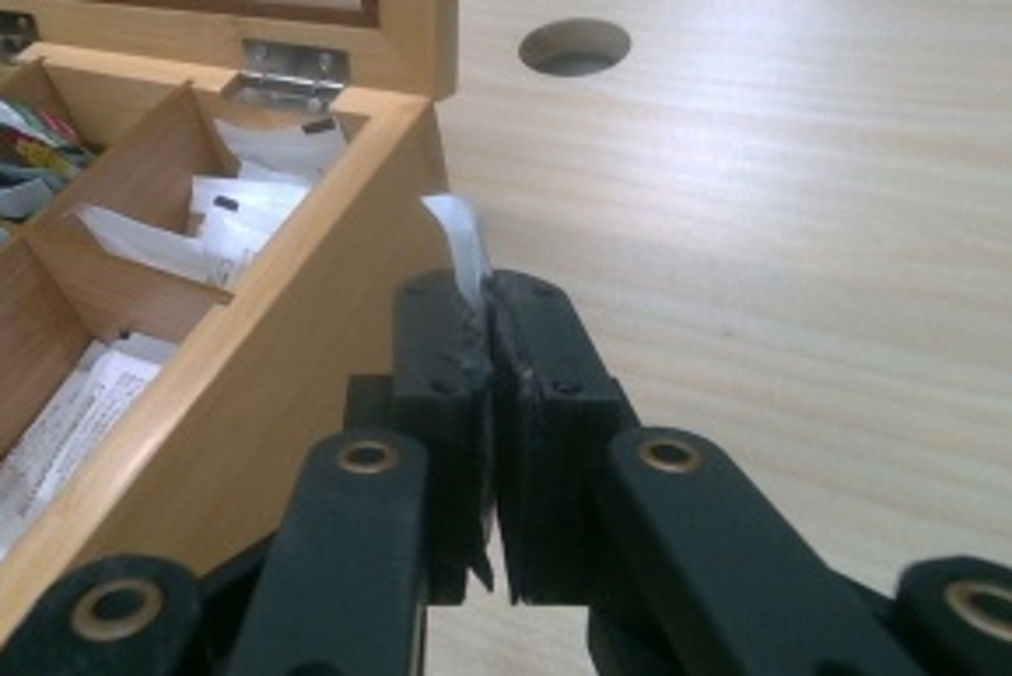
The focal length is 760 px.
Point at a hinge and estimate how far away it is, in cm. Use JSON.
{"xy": [292, 78], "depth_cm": 22.3}
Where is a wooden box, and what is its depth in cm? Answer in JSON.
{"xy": [131, 61], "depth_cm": 24.9}
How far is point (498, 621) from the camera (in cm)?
18.2
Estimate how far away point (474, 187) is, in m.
0.290
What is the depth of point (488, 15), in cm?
37.8
